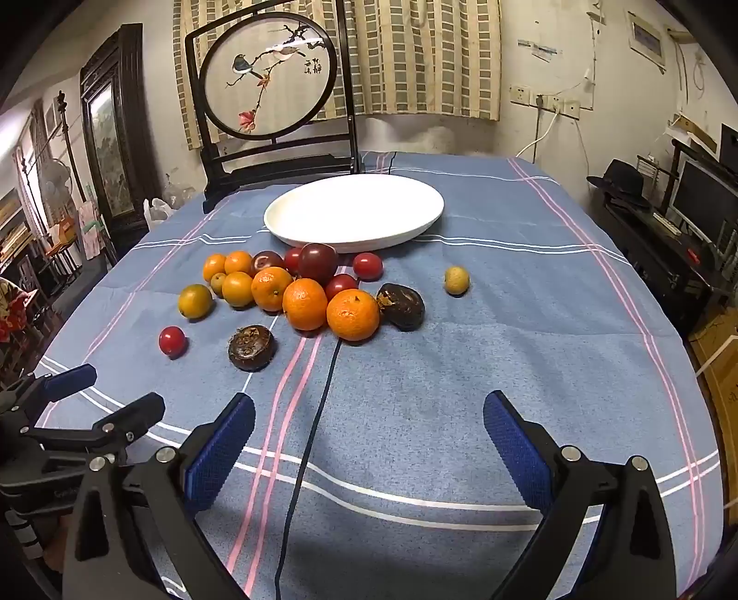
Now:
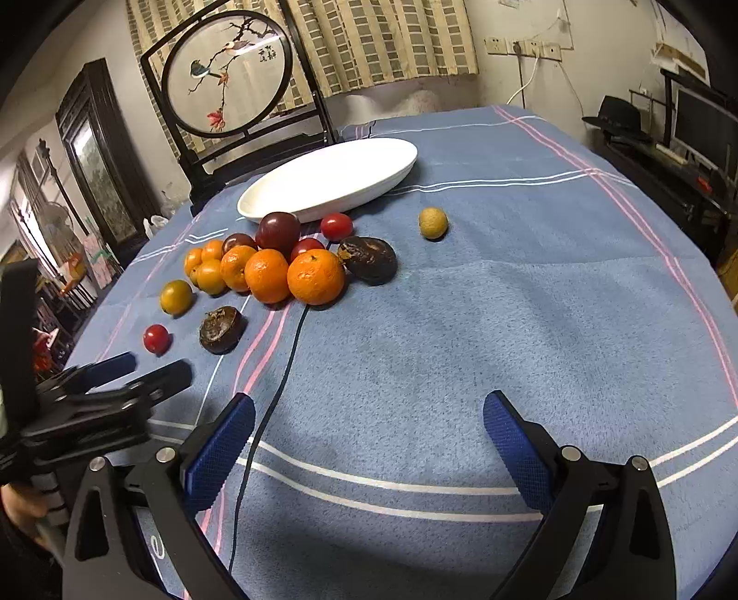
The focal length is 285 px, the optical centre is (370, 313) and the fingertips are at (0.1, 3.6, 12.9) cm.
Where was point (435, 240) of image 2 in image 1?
[456, 296]
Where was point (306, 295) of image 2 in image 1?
[345, 332]
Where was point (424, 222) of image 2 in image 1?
[449, 279]
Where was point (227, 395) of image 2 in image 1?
[263, 414]
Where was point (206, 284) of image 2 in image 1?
[231, 296]
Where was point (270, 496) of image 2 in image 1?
[321, 511]
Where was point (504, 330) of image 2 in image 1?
[509, 386]
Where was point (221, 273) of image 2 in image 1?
[252, 290]
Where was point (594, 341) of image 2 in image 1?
[577, 400]
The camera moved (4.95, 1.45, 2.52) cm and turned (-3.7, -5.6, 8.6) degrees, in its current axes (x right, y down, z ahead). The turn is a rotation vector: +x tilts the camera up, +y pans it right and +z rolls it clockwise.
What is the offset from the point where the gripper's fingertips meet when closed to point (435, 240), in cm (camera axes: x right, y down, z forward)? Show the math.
Match in image 1: (456, 296)
Lens distortion: small
Without the rotation = (456, 296) rotated by (3.7, 5.6, -8.6) degrees = (483, 261)
Parallax in x = 483 − 435 = 48 px
Pixels from centre = 483 − 370 = 113 px
Depth = (focal length × move right − pixels from centre × move ahead) ÷ parallax = (285 × 4.95 − 113 × 2.52) ÷ 48 = (1410.75 − 284.76) ÷ 48 = 1125.99 ÷ 48 = 23.5 cm
Right of the camera ≈ 5.5 cm
Down from the camera ≈ -6.4 cm
Offset = (right, down, depth) − fingertips = (5.5, -6.4, 23.5) − (0.1, 3.6, 12.9) = (5.4, -10.0, 10.6) cm
If I closed now, would that point be between the fingertips? no
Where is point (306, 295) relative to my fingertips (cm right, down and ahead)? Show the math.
Match in image 1: (345, 332)
Lens distortion: small
Without the rotation = (345, 332) rotated by (3.7, 5.6, -8.6) degrees = (375, 315)
Parallax in x = 375 − 306 = 69 px
Pixels from centre = 375 − 370 = 5 px
Depth = (focal length × move right − pixels from centre × move ahead) ÷ parallax = (285 × 4.95 − 5 × 2.52) ÷ 69 = (1410.75 − 12.6) ÷ 69 = 1398.15 ÷ 69 = 20.3 cm
Right of the camera = (x − centre x) × depth ÷ focal length = (306 − 370) × 20.3 ÷ 285 = -4.6 cm
Down from the camera = (y − centre y) × depth ÷ focal length = (295 − 313) × 20.3 ÷ 285 = -1.3 cm
Offset = (right, down, depth) − fingertips = (-4.6, -1.3, 20.3) − (0.1, 3.6, 12.9) = (-4.7, -4.9, 7.4) cm
If I closed now, would that point be between the fingertips? no
